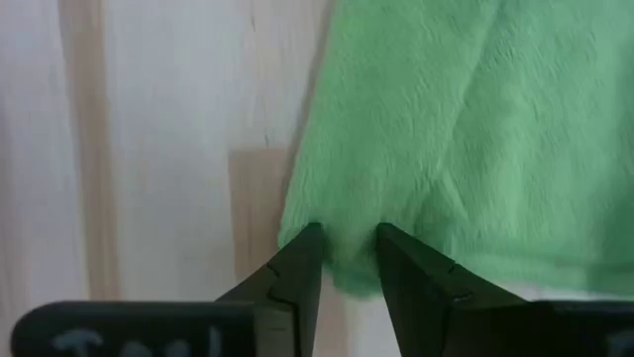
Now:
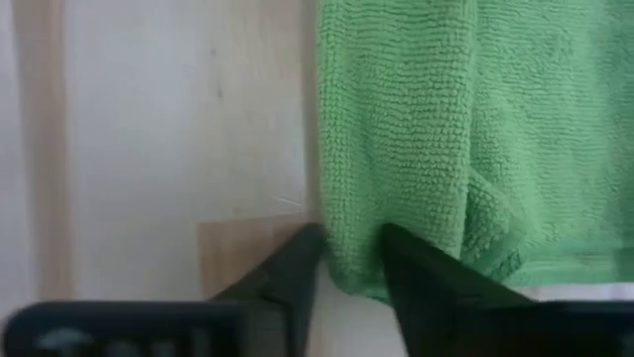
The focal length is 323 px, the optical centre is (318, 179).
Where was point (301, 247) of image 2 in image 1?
on the gripper
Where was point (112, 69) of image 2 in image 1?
out of view
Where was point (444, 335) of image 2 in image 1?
on the gripper
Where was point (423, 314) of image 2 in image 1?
on the gripper
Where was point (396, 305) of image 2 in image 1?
on the gripper
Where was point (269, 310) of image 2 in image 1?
on the gripper
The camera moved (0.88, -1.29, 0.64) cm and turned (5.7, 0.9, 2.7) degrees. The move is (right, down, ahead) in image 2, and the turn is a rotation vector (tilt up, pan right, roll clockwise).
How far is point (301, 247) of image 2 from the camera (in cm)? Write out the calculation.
Same point in image 1: it moves with the camera, so can't triangulate
Estimated depth ≈ 8.3 cm
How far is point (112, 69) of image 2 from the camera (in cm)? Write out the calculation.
Same point in image 1: out of view, so can't triangulate
Estimated depth ≈ 9.3 cm
